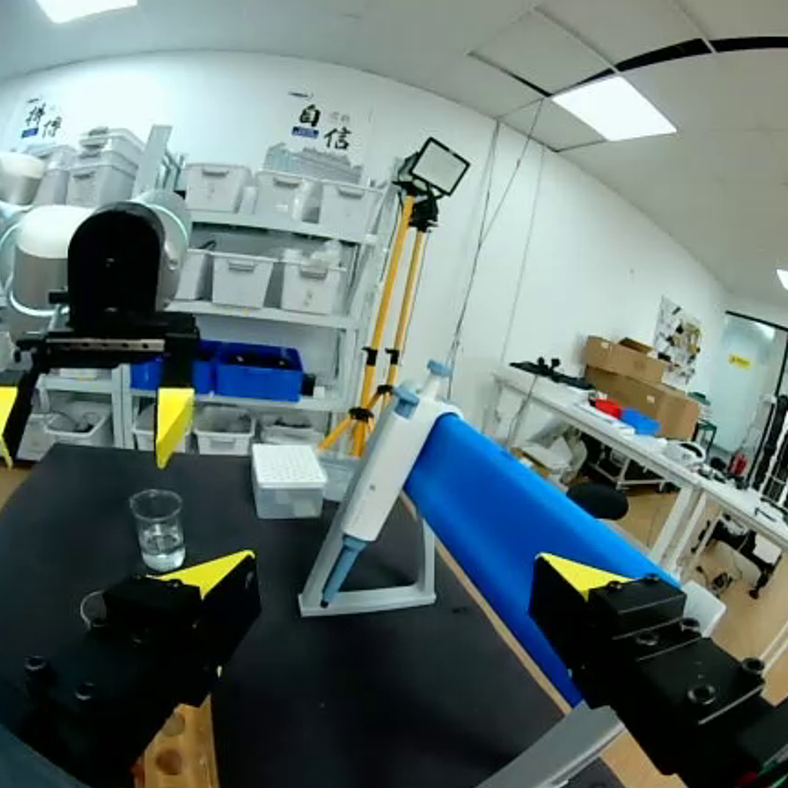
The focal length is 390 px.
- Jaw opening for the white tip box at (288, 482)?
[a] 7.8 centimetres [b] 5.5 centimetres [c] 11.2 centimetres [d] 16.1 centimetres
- c
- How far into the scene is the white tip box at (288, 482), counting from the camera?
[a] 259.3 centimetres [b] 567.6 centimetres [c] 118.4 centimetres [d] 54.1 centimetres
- d
